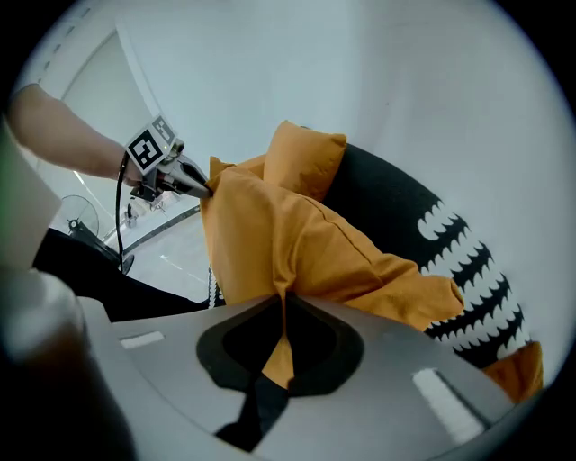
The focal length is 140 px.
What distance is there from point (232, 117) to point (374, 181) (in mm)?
1347

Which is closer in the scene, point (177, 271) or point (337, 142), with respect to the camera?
point (337, 142)

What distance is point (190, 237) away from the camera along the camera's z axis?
150.5 cm

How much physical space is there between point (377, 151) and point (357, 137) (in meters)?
0.087

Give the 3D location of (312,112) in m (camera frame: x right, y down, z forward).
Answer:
(0.115, -0.538, 0.512)

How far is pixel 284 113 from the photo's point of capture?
79.2 cm

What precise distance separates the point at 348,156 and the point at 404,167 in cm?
15.8

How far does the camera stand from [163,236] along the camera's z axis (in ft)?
5.213

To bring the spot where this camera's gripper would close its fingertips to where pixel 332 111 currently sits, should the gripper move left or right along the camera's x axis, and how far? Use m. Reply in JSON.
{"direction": "right", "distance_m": 0.169}

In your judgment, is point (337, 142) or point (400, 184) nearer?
point (400, 184)

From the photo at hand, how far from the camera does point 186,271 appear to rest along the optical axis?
4.143 feet

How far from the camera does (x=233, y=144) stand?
1.177m

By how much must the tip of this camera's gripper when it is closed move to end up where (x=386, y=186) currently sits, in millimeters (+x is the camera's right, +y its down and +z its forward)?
(238, -152, 164)

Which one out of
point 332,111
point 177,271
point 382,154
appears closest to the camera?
point 382,154

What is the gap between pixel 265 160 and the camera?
75.1 cm

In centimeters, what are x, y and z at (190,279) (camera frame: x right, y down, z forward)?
(-102.6, 53.1, 120.6)

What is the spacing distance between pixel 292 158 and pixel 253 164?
0.446 meters

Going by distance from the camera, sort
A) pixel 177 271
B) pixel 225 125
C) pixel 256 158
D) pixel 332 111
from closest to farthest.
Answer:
pixel 332 111
pixel 256 158
pixel 225 125
pixel 177 271

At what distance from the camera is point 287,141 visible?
46.1 centimetres

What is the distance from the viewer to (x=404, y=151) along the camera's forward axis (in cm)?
23.4

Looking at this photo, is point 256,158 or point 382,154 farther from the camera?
point 256,158

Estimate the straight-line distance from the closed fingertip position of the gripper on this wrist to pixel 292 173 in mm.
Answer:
416

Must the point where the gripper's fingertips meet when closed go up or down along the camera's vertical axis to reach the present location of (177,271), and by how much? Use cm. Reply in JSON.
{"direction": "down", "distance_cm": 43.1}

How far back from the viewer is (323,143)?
34.6 centimetres

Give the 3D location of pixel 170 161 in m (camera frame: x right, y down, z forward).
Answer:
(-0.221, -0.127, 0.193)

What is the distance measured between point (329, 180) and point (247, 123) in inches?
46.68

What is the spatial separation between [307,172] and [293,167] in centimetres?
6.0
